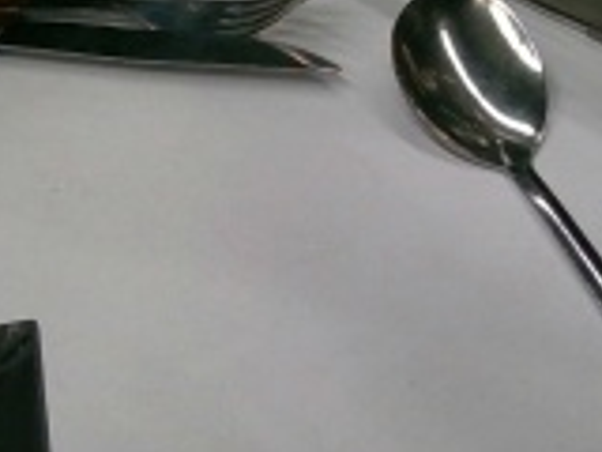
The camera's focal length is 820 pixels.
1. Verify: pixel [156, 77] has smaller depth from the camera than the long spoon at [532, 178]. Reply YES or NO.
NO
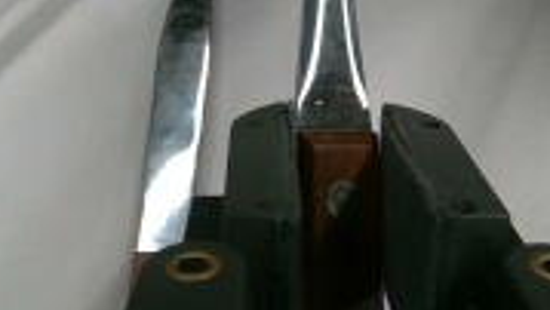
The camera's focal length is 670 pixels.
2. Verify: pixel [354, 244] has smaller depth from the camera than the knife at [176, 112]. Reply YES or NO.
YES
